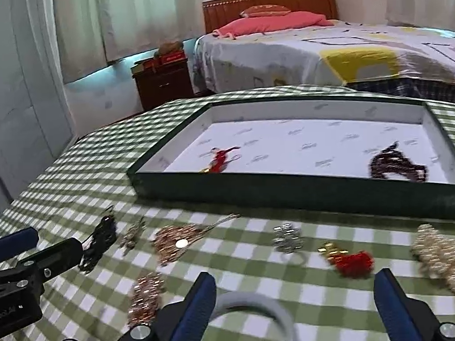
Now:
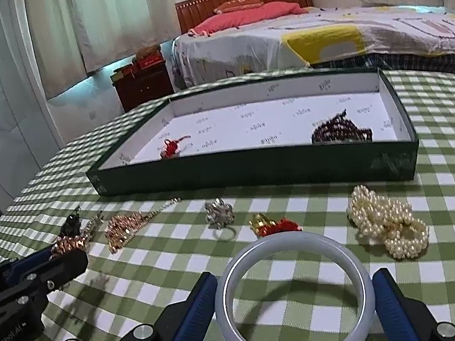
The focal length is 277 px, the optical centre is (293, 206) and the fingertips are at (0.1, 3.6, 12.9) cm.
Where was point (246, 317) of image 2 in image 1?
out of view
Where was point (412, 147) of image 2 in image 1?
out of view
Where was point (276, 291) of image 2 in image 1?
[353, 319]
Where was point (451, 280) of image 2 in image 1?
out of view
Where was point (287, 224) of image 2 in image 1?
[363, 256]
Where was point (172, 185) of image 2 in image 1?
[224, 198]
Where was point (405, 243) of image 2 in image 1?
out of view
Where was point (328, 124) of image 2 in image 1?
[382, 155]
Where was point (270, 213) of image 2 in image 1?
[338, 241]
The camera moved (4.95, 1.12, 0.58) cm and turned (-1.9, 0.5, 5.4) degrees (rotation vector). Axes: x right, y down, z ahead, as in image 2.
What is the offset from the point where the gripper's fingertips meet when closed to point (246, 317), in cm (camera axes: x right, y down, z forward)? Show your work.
Same point in image 1: out of view, so can't triangulate
Estimated depth ~ 13.8 cm
Right of the camera ~ -2.5 cm
Down from the camera ~ 5.9 cm
Offset = (right, down, depth) - fingertips = (-2.5, 5.9, 13.8) - (0.1, 3.6, 12.9) = (-2.6, 2.3, 0.9) cm
Between the fingers? no
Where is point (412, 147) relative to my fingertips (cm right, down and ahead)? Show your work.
Same point in image 1: out of view, so can't triangulate
Estimated depth ~ 17.8 cm
Right of the camera ~ 8.4 cm
Down from the camera ~ -4.1 cm
Offset = (right, down, depth) - fingertips = (8.4, -4.1, 17.8) - (0.1, 3.6, 12.9) = (8.3, -7.7, 4.9) cm
Between the fingers? no
